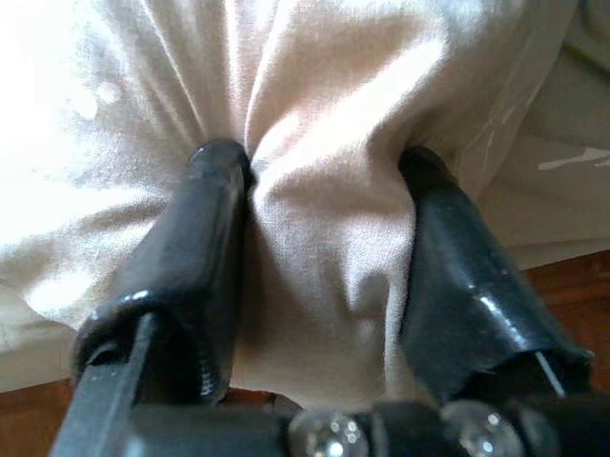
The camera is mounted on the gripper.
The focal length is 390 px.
So how far away from us is the surface at <312, 117> in this picture (inches)? Number only.
2.8

the depth at the cloth @ <324, 239> (inches)? Number only.
2.8

the camera and the surface at <122, 113> less than 4.9 in apart?
yep

Estimate the camera's range to the surface at <354, 19>. Measure in inches. Number only.
2.5

What's the camera's distance to the surface at <380, 128> (inches)? Number only.
2.5

Along the viewing direction, how far away is the surface at <304, 367> (inches)? Number only.
3.2

How far does the surface at <282, 296> lie from the point of view of this shot (inches)? Number only.
2.9

camera to the surface at <212, 214> distance pls
Measure in inches. Number only.
2.4

